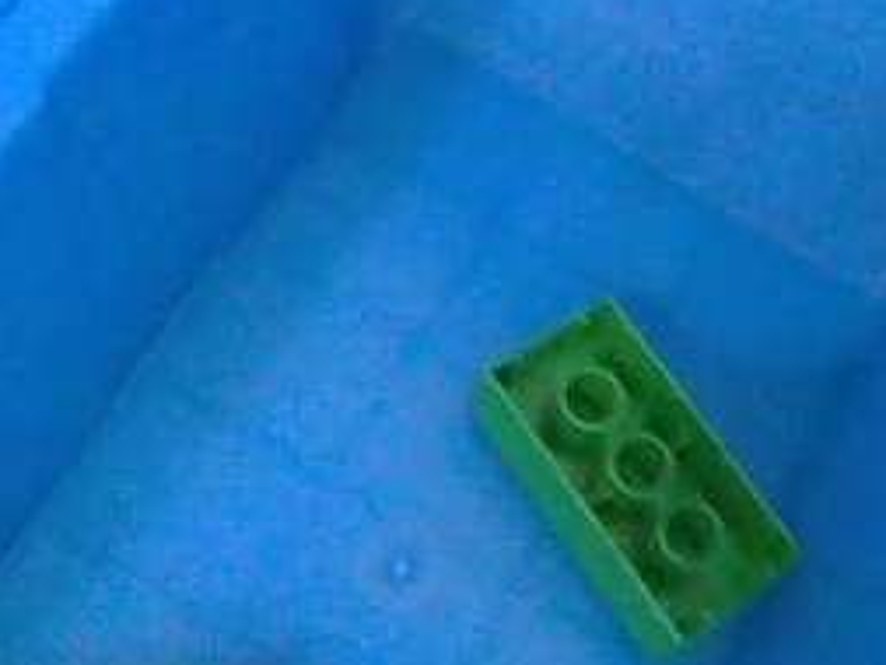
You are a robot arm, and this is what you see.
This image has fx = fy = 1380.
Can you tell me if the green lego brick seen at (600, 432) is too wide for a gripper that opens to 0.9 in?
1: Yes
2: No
1: Yes
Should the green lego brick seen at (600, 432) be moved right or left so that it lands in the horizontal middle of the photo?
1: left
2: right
1: left
